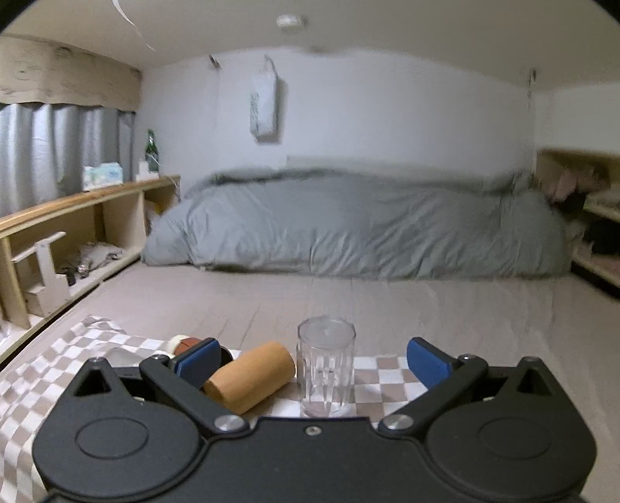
Query: What is the direct line distance between the point at (86, 158) and the point at (88, 291)?
A. 28.1 centimetres B. 43.3 centimetres C. 66.7 centimetres D. 102.9 centimetres
Result: C. 66.7 centimetres
Query: What is the direct line distance between the point at (486, 109) and the point at (268, 335)?
A. 92.8 centimetres B. 145.9 centimetres
Result: B. 145.9 centimetres
Query: What is the direct line distance between the point at (197, 300) and the point at (277, 116)?
A. 168.5 centimetres B. 49.2 centimetres C. 91.1 centimetres D. 26.6 centimetres
Result: C. 91.1 centimetres
Query: i need the depth for the point at (219, 85)
A. 112.7 centimetres B. 14.2 centimetres C. 28.4 centimetres D. 56.6 centimetres
Result: A. 112.7 centimetres
